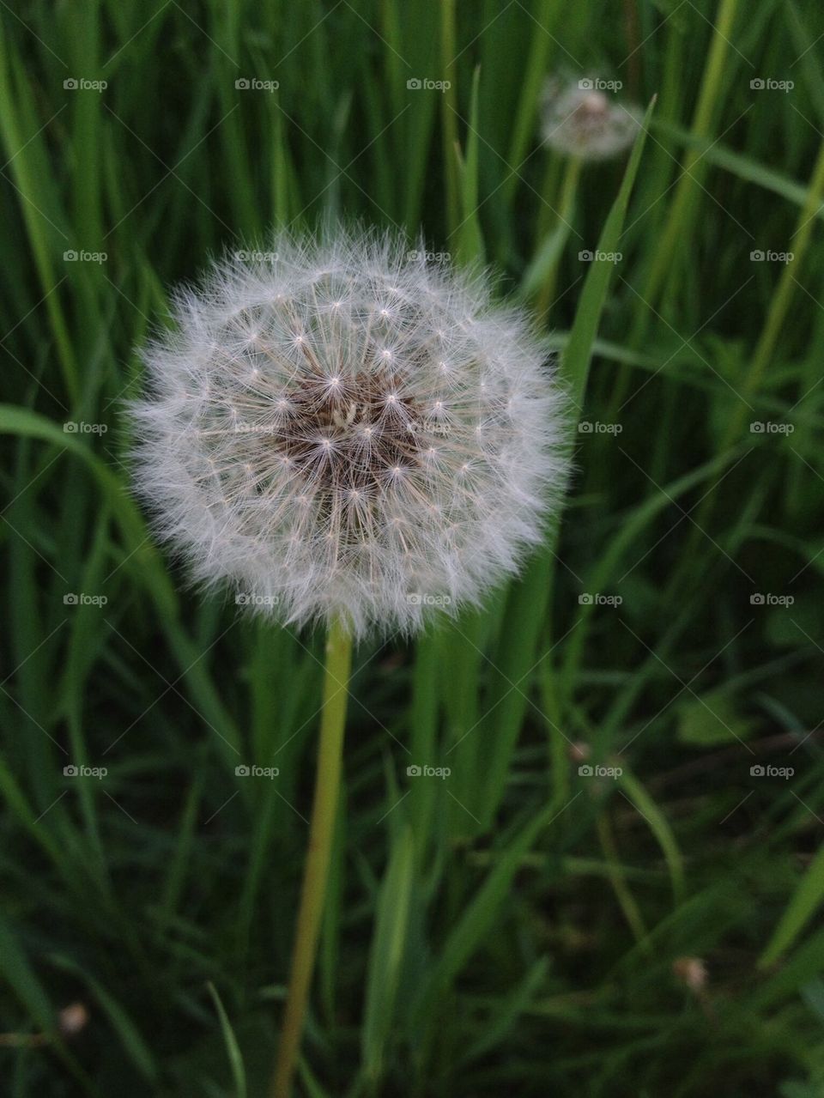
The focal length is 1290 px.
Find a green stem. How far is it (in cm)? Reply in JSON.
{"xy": [564, 220], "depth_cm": 43.2}
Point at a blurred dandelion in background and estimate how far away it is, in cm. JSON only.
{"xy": [587, 118], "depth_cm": 47.4}
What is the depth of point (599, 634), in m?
0.490
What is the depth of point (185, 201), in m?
0.444
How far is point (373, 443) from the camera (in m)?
0.335
